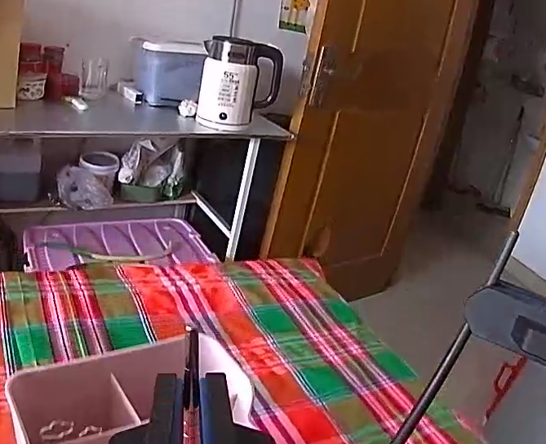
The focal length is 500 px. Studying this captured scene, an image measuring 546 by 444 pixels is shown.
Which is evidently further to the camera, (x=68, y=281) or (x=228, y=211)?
(x=228, y=211)

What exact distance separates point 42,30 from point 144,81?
1.186 feet

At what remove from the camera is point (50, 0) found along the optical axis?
129.7 cm

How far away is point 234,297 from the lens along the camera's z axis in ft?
2.120

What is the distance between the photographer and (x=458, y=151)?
351.1 centimetres

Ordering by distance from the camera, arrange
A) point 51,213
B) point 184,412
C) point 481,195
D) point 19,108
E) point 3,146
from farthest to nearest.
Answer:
point 481,195
point 51,213
point 3,146
point 19,108
point 184,412

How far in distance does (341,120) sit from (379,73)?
208mm

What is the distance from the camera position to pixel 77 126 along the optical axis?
110.6 cm

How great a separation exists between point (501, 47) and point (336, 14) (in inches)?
103.35

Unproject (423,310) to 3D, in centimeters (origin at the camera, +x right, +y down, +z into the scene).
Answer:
(70.1, 39.2, 221.0)

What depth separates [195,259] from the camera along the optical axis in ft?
4.717

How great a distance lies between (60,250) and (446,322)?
166.9 centimetres

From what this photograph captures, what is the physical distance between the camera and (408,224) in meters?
2.117

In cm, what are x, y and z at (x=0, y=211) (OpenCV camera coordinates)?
(-79.9, -4.0, 132.7)

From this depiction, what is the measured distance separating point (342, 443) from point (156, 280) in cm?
31.8

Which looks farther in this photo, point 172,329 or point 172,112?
point 172,112

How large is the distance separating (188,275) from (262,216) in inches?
36.14

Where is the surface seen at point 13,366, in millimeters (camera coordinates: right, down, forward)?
(-255, 143, 436)

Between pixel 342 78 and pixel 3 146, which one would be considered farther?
pixel 342 78

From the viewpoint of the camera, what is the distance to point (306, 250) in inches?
68.24

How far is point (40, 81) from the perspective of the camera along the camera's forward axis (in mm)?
1247

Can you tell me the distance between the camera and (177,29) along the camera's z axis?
61.41 inches

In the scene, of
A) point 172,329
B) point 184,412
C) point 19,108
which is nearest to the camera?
point 184,412
